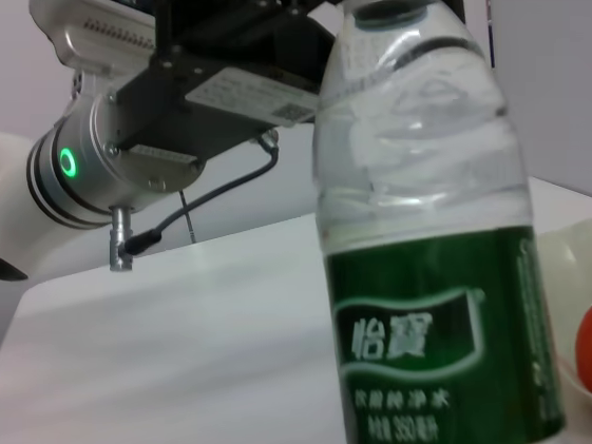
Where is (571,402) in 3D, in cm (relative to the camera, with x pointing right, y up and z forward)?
(16.1, -10.5, 37.1)

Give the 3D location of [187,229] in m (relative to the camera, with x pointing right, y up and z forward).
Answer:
(-0.135, -0.009, 0.794)

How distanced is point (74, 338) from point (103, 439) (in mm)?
179

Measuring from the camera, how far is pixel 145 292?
0.655 m

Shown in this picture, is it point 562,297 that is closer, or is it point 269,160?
point 562,297

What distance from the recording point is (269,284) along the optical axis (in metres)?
0.617

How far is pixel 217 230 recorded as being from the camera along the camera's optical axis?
802mm

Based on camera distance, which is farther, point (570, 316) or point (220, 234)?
point (220, 234)

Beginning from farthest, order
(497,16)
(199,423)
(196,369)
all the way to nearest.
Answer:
(497,16) > (196,369) > (199,423)

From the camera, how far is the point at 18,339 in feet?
1.967

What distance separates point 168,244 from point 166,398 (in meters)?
0.356

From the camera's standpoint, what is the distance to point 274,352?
0.490 meters

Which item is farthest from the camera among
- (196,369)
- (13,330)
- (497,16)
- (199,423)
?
(497,16)

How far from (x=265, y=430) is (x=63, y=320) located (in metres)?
0.307

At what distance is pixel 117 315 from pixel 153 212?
19.6 cm

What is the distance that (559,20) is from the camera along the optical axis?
0.670 m

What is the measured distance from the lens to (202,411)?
432mm

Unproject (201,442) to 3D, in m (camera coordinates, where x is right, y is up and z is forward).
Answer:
(-0.059, -0.138, 0.400)

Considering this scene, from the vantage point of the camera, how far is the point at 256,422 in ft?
1.341

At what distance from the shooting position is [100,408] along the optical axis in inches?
18.06

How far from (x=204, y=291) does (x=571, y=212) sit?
1.252 feet

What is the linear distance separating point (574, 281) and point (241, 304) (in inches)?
11.19

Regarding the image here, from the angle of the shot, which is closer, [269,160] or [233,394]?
[233,394]
